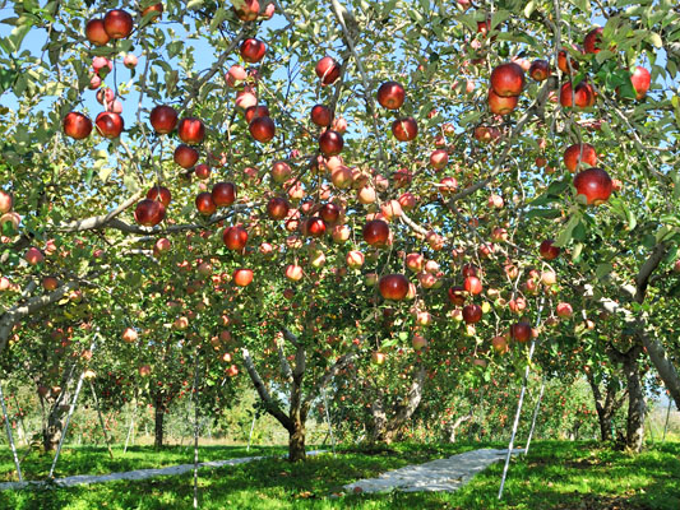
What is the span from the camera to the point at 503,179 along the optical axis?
5235mm

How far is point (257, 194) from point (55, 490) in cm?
781

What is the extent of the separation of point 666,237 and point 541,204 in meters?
0.40

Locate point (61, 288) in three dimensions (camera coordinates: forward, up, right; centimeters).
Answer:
(664, -41, -340)

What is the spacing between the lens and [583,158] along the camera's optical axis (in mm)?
2159

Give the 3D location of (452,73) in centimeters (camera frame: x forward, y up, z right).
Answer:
(358, 119, 73)

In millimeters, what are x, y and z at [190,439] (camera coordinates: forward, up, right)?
(41108, -13919, -11275)

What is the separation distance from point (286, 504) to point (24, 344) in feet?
26.4

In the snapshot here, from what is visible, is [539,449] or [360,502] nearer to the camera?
[360,502]

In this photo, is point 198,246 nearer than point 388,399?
Yes

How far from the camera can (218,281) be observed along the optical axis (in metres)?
5.71

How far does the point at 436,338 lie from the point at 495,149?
237 cm

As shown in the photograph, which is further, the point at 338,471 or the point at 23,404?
the point at 23,404

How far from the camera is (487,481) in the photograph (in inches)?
412

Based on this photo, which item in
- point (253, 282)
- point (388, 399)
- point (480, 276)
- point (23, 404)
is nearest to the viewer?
point (480, 276)

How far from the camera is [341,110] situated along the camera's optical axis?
8.67 feet

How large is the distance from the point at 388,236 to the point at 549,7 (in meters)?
1.31

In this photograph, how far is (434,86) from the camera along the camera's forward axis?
3.73m

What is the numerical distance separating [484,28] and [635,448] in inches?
578

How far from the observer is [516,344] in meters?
4.24

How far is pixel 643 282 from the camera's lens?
652 centimetres

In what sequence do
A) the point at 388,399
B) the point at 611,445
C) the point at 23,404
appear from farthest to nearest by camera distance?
the point at 23,404, the point at 388,399, the point at 611,445

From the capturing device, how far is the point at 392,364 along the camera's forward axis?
8832 millimetres
